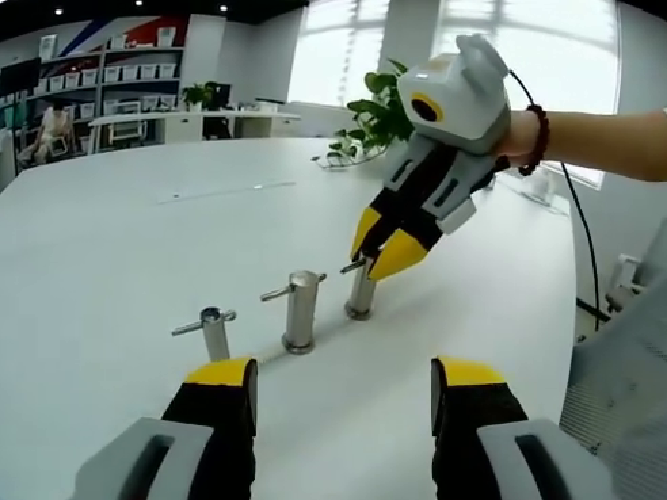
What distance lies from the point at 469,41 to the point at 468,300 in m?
0.266

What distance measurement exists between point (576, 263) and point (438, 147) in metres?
2.367

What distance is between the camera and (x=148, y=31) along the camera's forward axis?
3.006m

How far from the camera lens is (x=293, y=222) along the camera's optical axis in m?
0.422

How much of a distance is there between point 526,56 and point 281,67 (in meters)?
3.623

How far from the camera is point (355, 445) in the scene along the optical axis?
5.80 inches

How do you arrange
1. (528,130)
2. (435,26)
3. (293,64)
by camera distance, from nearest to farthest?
1. (528,130)
2. (435,26)
3. (293,64)

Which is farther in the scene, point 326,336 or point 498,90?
point 326,336

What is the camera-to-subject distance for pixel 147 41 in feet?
10.098

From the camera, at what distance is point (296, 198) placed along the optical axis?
1.694 ft

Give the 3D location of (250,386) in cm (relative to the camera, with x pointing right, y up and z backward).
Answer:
(-2.8, -4.7, -8.7)

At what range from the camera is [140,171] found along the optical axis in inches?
21.88

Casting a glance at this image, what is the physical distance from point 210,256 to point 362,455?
25.5cm

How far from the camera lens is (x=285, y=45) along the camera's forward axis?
369.4 cm

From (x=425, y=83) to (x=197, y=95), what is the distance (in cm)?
340.8

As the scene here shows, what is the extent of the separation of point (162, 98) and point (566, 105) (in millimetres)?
5370

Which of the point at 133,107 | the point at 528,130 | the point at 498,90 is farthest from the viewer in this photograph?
the point at 133,107

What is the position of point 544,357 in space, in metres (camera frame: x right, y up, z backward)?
(0.216, -0.114, -0.222)

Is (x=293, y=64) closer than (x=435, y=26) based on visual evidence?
No

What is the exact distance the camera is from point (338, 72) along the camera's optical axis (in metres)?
3.095

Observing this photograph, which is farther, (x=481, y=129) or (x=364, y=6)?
(x=364, y=6)

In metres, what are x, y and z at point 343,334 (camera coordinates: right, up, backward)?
(0.008, -0.071, -0.237)

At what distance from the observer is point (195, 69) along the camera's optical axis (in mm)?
3852
